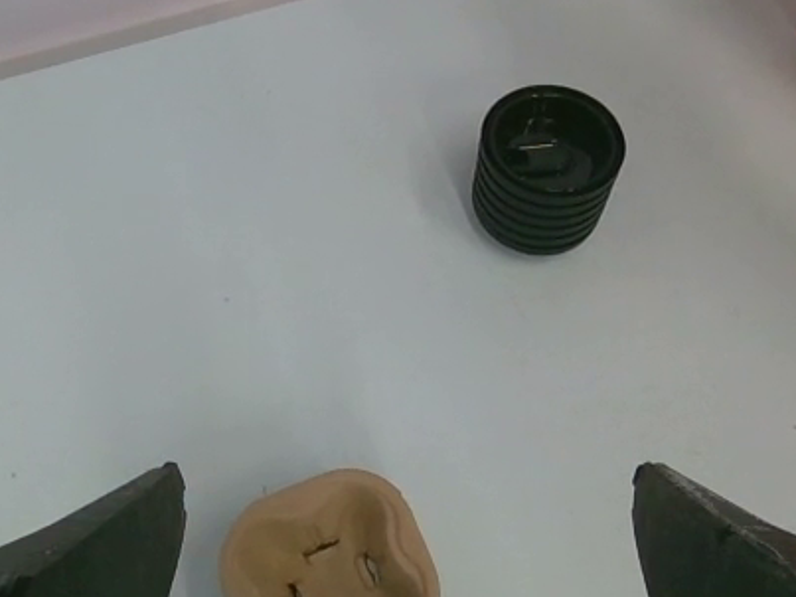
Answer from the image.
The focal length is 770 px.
[request] Does the black cup measure less than 0.1 meters in width?
[reply] yes
[request] Left or right: in which direction does the black cup need to move to be horizontally centred, with the camera kept still?
[reply] left
